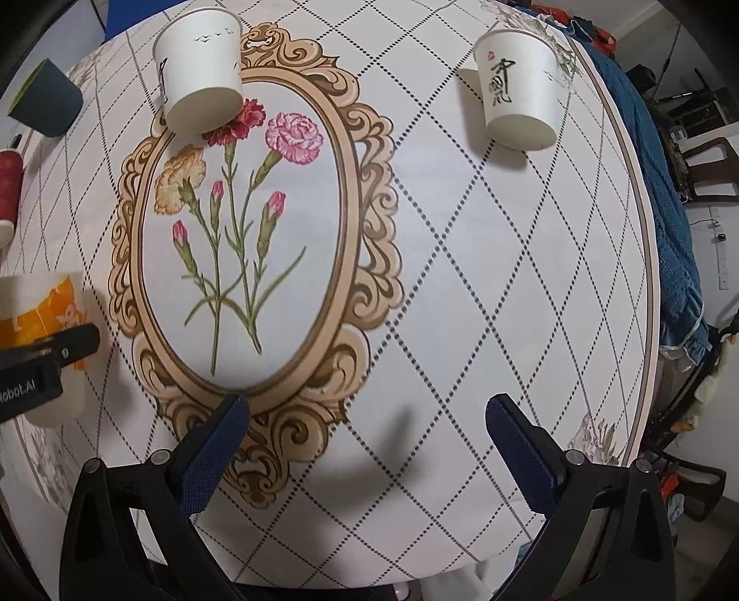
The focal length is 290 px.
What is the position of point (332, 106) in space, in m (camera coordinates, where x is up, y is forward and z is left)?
(0.148, 0.162, 0.026)

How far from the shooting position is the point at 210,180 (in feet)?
0.51

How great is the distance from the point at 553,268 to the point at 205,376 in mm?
266

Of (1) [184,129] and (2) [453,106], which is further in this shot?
(2) [453,106]

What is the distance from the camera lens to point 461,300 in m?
0.18

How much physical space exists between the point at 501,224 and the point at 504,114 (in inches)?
3.19

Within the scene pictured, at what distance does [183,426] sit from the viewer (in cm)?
16.0

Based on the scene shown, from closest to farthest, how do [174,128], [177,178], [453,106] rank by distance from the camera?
[174,128] → [177,178] → [453,106]

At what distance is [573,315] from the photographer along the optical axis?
0.19 meters

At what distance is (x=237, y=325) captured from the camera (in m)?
0.16

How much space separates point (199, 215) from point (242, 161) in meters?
0.05

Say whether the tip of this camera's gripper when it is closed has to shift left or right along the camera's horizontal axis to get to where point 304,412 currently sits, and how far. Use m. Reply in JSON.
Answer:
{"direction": "left", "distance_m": 0.042}

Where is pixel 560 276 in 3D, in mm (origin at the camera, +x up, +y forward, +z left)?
(30, 188, -153)

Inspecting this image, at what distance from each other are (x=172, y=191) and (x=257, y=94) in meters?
0.10

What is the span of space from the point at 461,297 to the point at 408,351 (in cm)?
5.0

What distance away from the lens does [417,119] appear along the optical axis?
0.17 metres

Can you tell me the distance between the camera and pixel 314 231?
166 mm

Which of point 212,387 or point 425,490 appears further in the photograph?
point 425,490

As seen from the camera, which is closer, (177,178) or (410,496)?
(177,178)

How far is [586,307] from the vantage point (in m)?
0.19

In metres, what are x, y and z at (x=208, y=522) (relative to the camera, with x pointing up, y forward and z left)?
(-0.179, 0.163, 0.137)

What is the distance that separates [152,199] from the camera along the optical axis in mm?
149

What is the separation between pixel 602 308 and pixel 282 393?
0.912ft

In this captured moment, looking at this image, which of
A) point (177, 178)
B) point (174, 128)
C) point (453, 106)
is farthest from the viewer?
point (453, 106)

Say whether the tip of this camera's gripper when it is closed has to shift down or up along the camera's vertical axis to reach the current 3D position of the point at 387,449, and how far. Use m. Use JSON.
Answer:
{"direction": "down", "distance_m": 0.056}

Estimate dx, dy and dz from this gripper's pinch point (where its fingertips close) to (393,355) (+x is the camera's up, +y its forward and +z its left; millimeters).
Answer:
(11, 46, -14)

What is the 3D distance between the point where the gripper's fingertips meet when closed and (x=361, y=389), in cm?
4.6
